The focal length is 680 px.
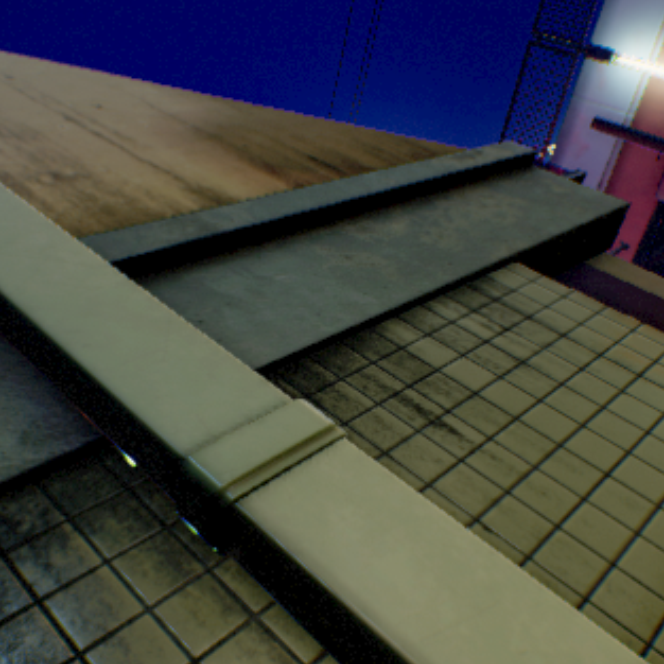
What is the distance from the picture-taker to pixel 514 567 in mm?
1117

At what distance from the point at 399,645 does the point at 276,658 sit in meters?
0.32

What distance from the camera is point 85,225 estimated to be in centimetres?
248

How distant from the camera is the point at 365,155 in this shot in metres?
3.67

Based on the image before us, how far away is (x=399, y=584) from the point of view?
3.45 feet

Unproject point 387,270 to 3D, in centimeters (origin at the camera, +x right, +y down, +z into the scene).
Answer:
(20, -22, 247)

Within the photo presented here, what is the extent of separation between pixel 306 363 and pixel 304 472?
75 centimetres

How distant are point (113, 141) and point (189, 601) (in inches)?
101

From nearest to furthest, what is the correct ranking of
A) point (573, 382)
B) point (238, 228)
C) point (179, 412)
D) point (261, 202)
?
point (179, 412), point (573, 382), point (238, 228), point (261, 202)

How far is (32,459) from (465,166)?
2595 mm

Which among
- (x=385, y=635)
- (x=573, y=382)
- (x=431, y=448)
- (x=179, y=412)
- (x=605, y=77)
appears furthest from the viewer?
(x=605, y=77)

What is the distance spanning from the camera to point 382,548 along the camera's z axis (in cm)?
111

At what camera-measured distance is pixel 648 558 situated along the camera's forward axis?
152 cm

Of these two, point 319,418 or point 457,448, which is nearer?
point 319,418

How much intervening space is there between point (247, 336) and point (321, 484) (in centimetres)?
83

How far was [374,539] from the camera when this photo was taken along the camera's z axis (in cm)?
112

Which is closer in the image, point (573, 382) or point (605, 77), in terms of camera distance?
point (573, 382)

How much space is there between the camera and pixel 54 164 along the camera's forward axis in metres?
2.91

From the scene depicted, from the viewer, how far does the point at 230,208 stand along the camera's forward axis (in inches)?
99.4

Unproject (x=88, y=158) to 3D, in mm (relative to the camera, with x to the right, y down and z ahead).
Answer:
(-1076, -759, 3032)

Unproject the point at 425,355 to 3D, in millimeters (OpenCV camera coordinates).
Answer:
(288, 77, 2098)

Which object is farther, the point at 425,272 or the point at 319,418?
the point at 425,272

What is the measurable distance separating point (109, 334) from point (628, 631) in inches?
49.4
